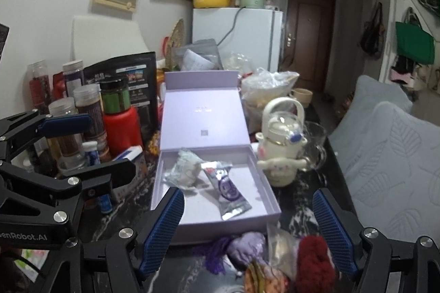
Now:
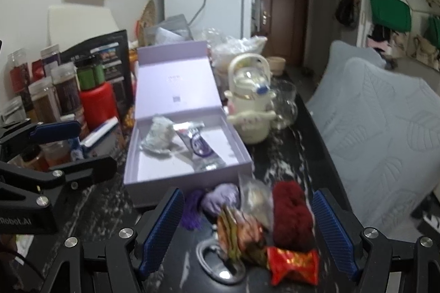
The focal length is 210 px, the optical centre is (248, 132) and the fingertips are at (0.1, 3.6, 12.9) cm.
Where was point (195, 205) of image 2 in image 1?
[221, 251]
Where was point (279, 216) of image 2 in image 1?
[305, 272]
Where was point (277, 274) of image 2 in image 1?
out of view
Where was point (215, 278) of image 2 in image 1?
out of view
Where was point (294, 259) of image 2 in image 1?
out of view
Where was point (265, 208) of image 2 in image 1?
[290, 258]
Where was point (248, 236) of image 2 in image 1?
[275, 291]
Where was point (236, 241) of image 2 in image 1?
out of view
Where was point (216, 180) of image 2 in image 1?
[244, 228]
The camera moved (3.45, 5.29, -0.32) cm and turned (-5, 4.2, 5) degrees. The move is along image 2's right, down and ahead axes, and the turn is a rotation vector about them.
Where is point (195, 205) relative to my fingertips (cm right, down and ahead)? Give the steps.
Same point in image 1: (221, 251)
Lens distortion: too large to triangulate
Estimated depth ~ 31.5 cm
Right of the camera ~ -8.5 cm
Down from the camera ~ 11.6 cm
From the fingertips = (right, down, depth) - fingertips = (-8.5, 11.6, 31.5) - (0.1, 3.6, 12.9) = (-8.6, 8.0, 18.6) cm
Would closing now pinch that exact spot? no
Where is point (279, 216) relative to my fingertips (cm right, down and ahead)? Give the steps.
Same point in image 1: (305, 272)
Lens distortion: too large to triangulate
Estimated depth ~ 25.7 cm
Right of the camera ~ 4.0 cm
Down from the camera ~ 10.9 cm
From the fingertips = (right, down, depth) - fingertips = (4.0, 10.9, 25.7) - (0.1, 3.6, 12.9) = (3.9, 7.3, 12.8) cm
Would closing now pinch that exact spot? no
